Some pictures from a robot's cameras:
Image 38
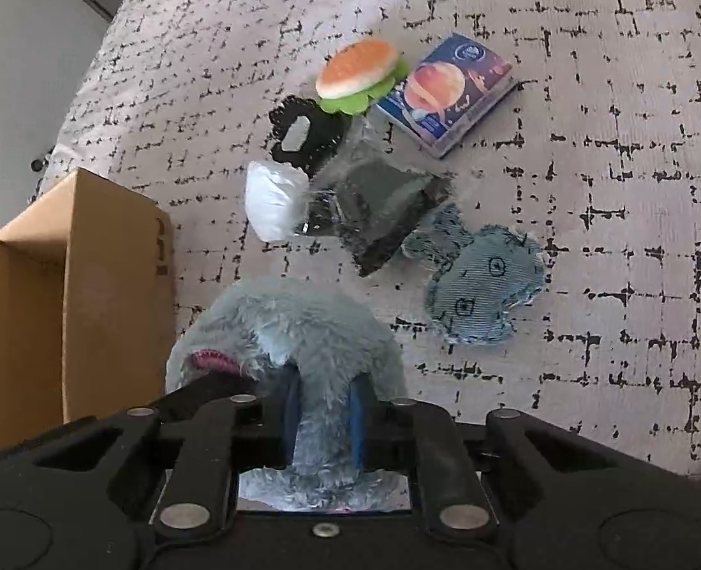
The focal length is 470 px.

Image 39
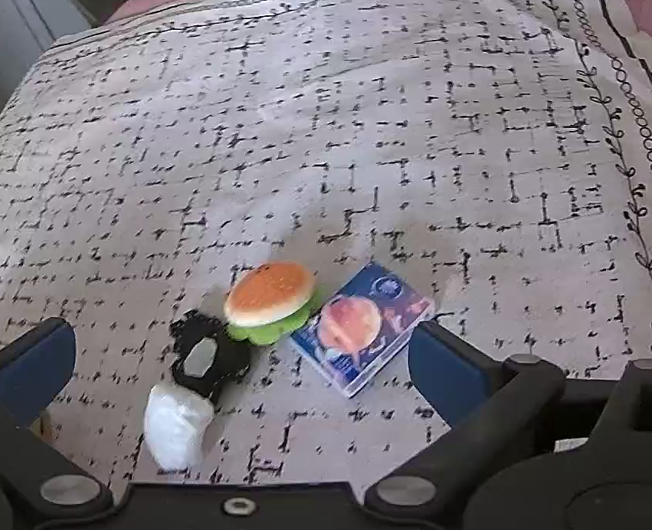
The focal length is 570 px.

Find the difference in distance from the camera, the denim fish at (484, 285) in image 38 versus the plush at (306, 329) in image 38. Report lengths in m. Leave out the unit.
0.070
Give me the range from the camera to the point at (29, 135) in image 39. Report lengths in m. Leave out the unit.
0.586
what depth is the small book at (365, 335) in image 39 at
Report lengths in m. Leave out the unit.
0.314
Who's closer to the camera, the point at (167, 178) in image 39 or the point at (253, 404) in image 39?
point at (253, 404) in image 39
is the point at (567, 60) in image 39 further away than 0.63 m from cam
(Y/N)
N.
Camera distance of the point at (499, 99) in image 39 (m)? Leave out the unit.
0.423
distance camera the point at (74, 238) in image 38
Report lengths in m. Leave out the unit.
0.257
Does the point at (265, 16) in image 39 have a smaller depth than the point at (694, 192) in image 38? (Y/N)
N.
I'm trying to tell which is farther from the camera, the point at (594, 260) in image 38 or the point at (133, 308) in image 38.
point at (133, 308) in image 38
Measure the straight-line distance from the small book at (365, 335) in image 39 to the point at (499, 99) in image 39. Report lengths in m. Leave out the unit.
0.229
